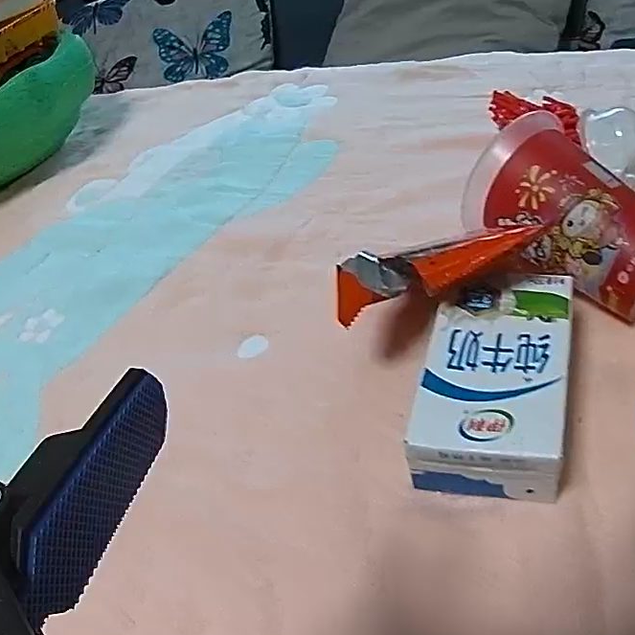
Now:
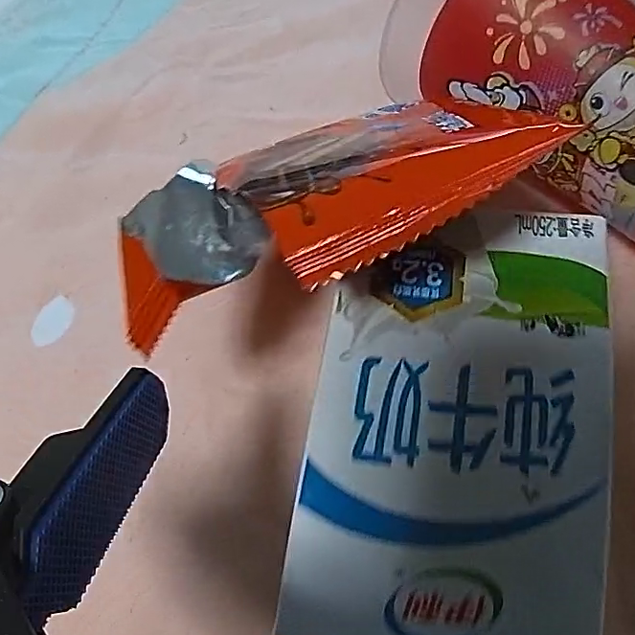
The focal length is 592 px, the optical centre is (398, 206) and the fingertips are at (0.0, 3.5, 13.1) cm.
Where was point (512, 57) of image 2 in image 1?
[528, 204]
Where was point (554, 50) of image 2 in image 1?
[549, 199]
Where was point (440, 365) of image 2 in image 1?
[488, 333]
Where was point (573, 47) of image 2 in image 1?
[558, 196]
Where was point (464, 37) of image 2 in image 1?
[505, 194]
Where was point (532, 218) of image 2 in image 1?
[534, 277]
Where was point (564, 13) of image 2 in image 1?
[554, 180]
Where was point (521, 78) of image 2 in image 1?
[533, 214]
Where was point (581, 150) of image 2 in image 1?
[564, 249]
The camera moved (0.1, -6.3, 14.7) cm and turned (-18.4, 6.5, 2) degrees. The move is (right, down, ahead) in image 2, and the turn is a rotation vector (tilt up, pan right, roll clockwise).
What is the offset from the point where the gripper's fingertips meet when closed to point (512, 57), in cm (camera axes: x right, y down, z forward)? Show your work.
Match in image 1: (528, 204)
Lens distortion: too large to triangulate
Depth by eye ≈ 15.6 cm
Right of the camera ≈ 3.1 cm
Down from the camera ≈ -4.1 cm
Offset = (right, down, depth) − fingertips = (3.1, -4.1, 15.6) − (0.0, 3.5, 13.1) = (3.1, -7.6, 2.5) cm
Between the fingers? no
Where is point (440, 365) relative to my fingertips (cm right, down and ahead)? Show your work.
Match in image 1: (488, 333)
Lens distortion: small
With the camera's turn undone = (488, 333) rotated by (18.4, -6.5, -2) degrees = (420, 138)
Parallax in y = 138 − 365 = -227 px
Pixels from centre = 138 − 206 = -68 px
Depth = (focal length × move down − pixels from centre × move ahead) ÷ parallax = (592 × (-6.3) − (-68) × 14.7) ÷ (-227) = (-3729.6 − (-999.6)) ÷ (-227) = -2730 ÷ (-227) = 12.0 cm
Right of the camera = (x − centre x) × depth ÷ focal length = (440 − 398) × 12.0 ÷ 592 = 0.9 cm
Down from the camera = (y − centre y) × depth ÷ focal length = (365 − 206) × 12.0 ÷ 592 = 3.2 cm
Offset = (right, down, depth) − fingertips = (0.9, 3.2, 12.0) − (0.0, 3.5, 13.1) = (0.9, -0.3, -1.1) cm
Between the fingers? yes
